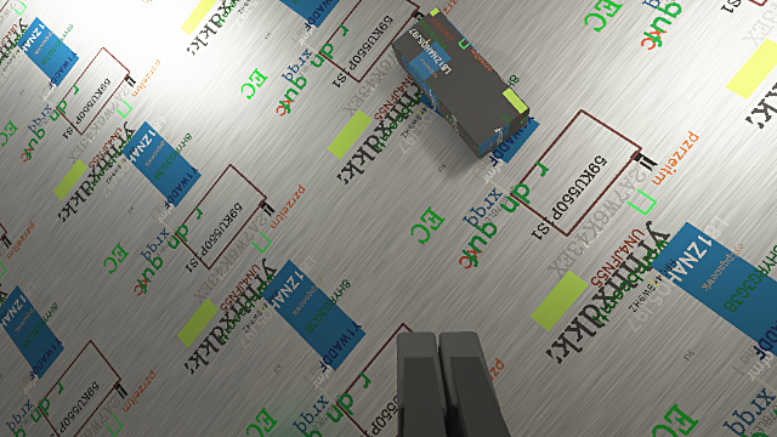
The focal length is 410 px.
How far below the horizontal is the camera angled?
74 degrees
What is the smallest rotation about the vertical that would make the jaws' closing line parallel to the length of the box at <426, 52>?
55 degrees
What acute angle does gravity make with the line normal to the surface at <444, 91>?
0 degrees
